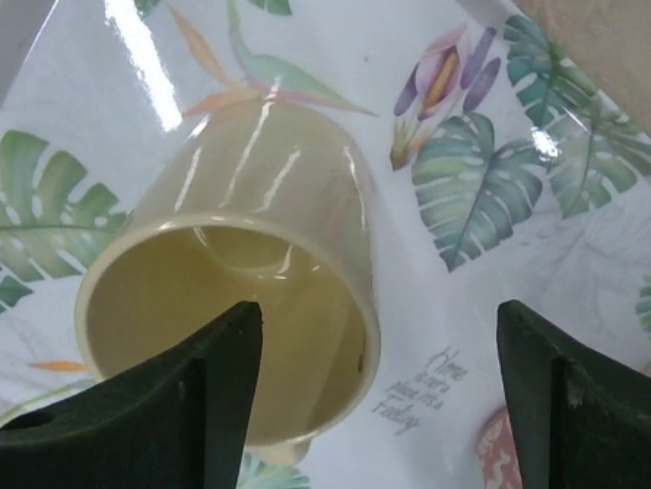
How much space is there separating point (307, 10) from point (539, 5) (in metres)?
0.08

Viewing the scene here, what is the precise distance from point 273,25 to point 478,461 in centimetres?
23.4

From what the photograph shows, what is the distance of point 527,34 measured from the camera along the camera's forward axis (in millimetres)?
189

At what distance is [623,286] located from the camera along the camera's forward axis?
0.838 ft

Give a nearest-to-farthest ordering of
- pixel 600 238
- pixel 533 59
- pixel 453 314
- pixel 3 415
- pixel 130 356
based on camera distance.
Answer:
pixel 130 356 → pixel 533 59 → pixel 600 238 → pixel 453 314 → pixel 3 415

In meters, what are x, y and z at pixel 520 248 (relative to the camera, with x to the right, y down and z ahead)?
(0.086, 0.002, 0.246)

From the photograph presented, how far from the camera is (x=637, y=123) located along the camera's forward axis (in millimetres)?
221

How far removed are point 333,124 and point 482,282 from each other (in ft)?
0.32

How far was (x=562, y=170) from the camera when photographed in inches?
8.95

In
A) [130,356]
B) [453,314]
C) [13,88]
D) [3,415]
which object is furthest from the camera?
[3,415]

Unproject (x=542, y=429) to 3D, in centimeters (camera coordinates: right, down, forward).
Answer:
(4.0, 3.5, 10.3)

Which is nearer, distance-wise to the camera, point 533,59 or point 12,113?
point 533,59

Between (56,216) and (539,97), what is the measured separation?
20.1 centimetres

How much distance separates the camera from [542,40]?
7.40 inches

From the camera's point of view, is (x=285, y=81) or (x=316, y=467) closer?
(x=285, y=81)

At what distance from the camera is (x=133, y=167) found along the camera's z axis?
0.771 ft

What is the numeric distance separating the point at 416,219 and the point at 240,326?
12.9 cm

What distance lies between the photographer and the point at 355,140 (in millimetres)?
224

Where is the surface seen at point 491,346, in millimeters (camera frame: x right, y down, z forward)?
(81, 50, 275)

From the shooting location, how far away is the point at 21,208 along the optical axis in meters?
0.25

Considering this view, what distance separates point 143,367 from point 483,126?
0.16 meters

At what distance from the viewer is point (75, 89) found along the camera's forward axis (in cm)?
22.1

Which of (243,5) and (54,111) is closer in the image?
(243,5)
